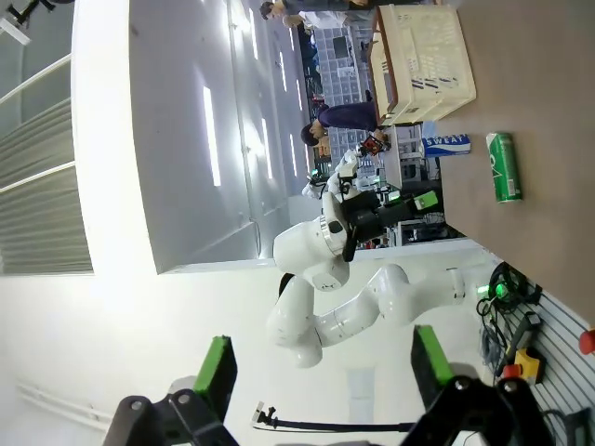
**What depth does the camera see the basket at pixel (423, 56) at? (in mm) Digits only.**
521

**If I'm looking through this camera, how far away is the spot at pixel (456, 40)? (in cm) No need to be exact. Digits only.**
53

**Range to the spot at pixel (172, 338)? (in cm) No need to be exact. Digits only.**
179

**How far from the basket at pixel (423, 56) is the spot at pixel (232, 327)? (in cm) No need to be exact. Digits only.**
151

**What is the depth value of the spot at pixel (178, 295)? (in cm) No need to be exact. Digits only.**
176

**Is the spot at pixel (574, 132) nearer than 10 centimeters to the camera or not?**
No.

